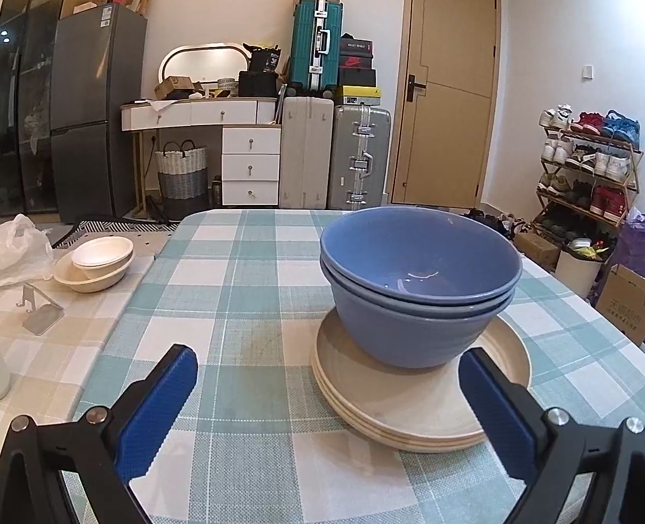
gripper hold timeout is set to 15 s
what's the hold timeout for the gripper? 15 s
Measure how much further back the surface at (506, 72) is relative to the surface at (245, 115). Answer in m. 0.51 metres.
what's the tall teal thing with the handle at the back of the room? It's a hard-shell suitcase.
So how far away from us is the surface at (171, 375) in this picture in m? 0.09 metres.
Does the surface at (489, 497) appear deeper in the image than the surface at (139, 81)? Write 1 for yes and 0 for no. 0
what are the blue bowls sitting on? a stack of plates
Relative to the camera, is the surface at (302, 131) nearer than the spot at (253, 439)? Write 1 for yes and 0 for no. 0
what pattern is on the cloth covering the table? checked / plaid
